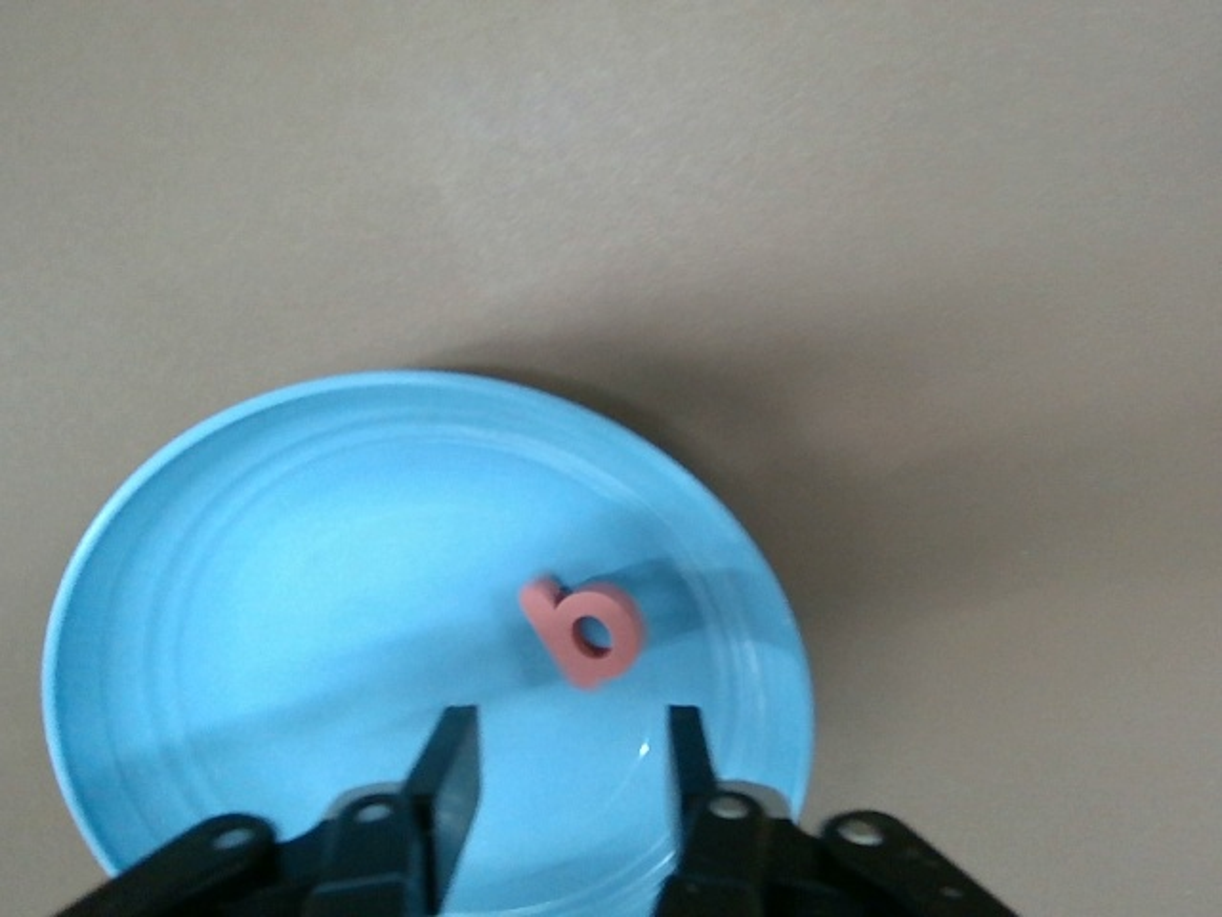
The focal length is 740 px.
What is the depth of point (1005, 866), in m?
0.236
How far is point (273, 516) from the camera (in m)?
0.193
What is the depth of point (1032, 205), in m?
0.185
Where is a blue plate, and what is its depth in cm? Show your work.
Pixel: (277, 602)
Edges: (58, 596), (809, 686)
Apparent size = √((809 − 58)² + (686 − 596)²) = 756 px
Physical size ≈ 18.5 cm
Depth = focal length × physical size ÷ apparent size = 740 × 18.5 ÷ 756 = 18.1 cm
